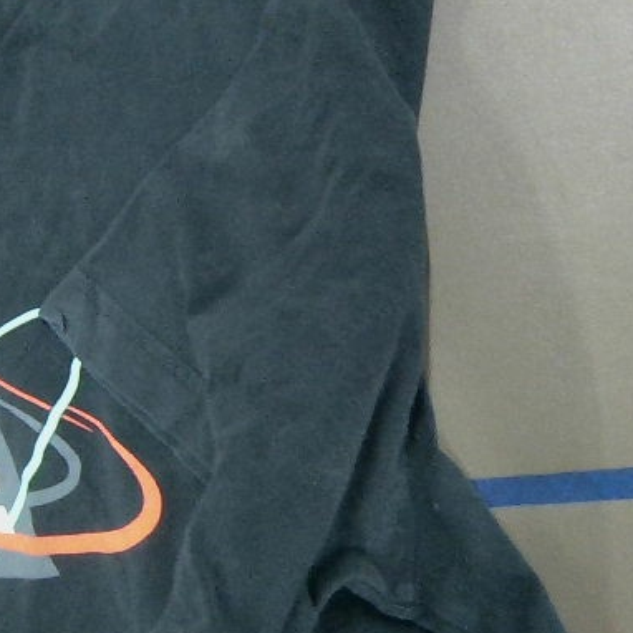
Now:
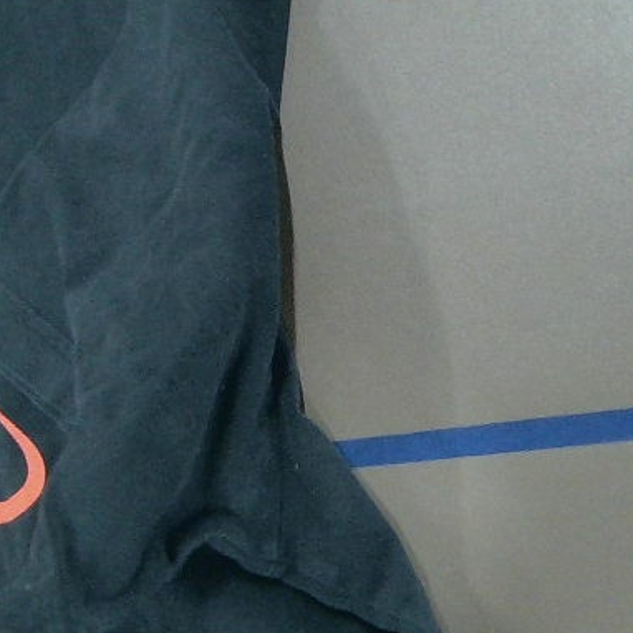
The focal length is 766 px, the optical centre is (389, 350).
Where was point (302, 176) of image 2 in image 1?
[441, 205]
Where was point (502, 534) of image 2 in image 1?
out of view
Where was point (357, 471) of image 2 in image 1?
[494, 511]
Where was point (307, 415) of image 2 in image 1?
[443, 451]
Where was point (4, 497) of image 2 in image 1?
[117, 526]
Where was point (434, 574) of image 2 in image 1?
[578, 621]
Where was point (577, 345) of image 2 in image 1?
out of view
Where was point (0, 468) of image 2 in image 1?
[114, 495]
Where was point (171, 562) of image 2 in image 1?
[314, 606]
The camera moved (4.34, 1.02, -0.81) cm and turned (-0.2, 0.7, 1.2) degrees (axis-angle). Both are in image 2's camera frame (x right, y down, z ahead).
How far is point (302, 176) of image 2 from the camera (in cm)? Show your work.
Match in image 1: (441, 205)
Lens distortion: small
With the camera's turn undone = (441, 205) rotated by (0.2, -0.7, -1.2) degrees = (429, 201)
Parallax in x = 429 − 302 = 127 px
Pixels from centre = 429 − 389 = 40 px
Depth = (focal length × move right − pixels from centre × move ahead) / parallax = (766 × 4.34 − 40 × (-0.81)) / 127 = (3324.44 − (-32.4)) / 127 = 3356.84 / 127 = 26.4 cm
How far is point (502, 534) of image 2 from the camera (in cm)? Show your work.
Match in image 1: out of view, so can't triangulate
Estimated depth ≈ 24.3 cm
